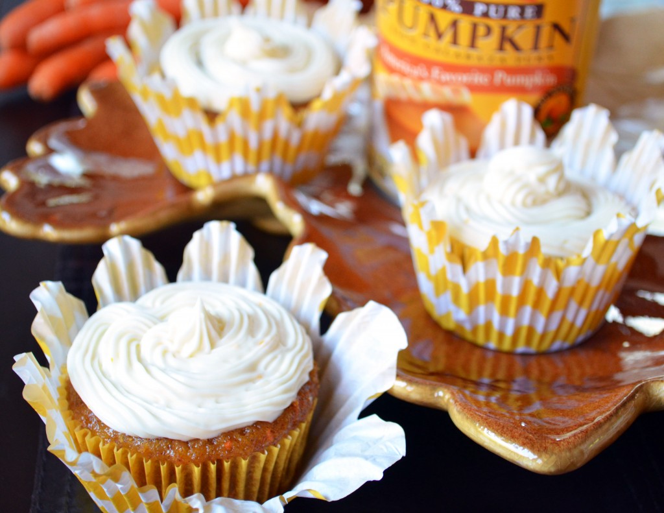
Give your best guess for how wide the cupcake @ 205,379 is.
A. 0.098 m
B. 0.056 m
A.
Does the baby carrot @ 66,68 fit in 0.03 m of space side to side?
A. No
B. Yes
B.
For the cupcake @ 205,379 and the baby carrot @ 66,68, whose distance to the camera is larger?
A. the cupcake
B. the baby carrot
B.
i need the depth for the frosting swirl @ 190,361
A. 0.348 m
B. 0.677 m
A.
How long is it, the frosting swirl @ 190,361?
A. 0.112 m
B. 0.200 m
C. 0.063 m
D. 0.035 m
C.
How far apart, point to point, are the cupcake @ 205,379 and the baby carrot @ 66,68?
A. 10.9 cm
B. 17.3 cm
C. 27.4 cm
C.
